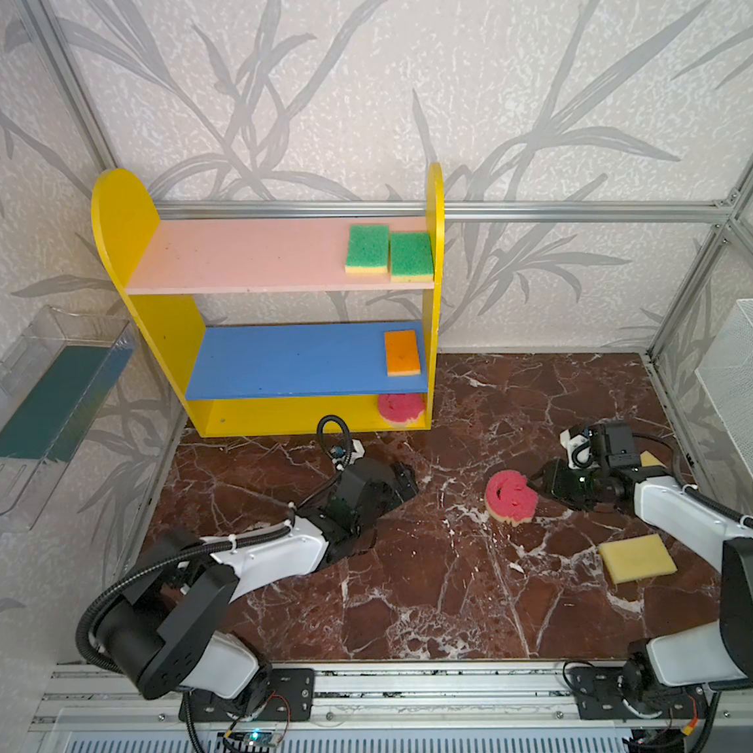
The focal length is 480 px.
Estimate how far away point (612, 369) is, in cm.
121.0
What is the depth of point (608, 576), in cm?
87.2
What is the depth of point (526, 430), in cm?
108.5
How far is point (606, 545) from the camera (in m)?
0.90
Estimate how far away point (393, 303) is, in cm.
117.3
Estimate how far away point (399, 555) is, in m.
0.90
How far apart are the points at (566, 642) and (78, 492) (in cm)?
87.9
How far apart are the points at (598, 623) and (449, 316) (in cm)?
73.4
